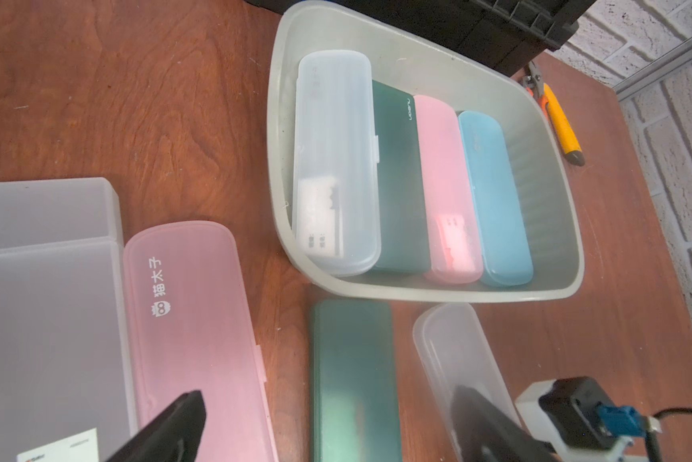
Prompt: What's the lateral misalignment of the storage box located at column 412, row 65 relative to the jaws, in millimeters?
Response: 94 right

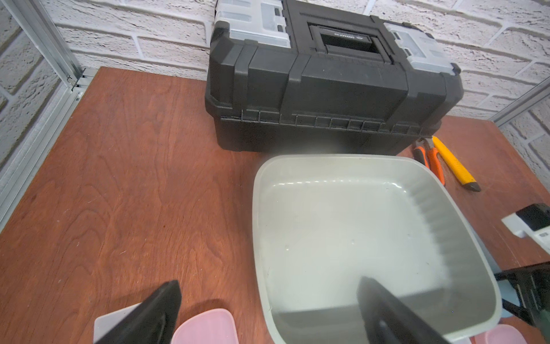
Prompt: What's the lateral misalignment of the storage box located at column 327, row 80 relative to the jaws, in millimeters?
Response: 77 right

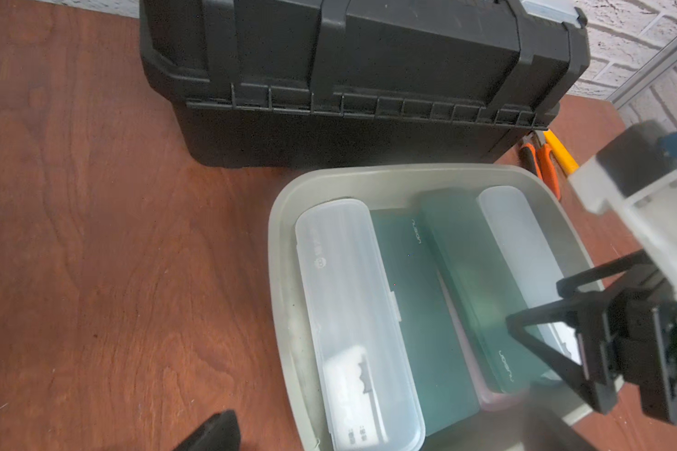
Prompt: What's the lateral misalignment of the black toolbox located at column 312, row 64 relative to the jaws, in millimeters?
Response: 53 left

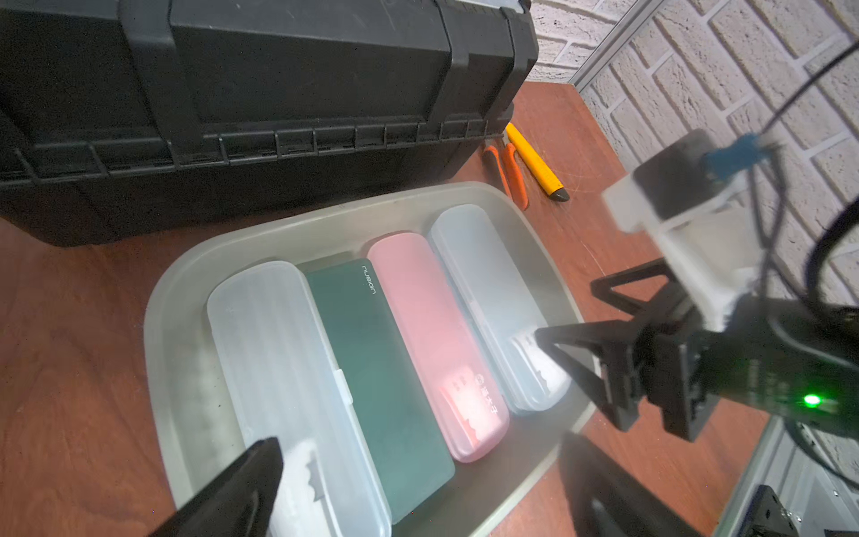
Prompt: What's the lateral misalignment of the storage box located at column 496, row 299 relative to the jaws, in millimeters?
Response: 80 right

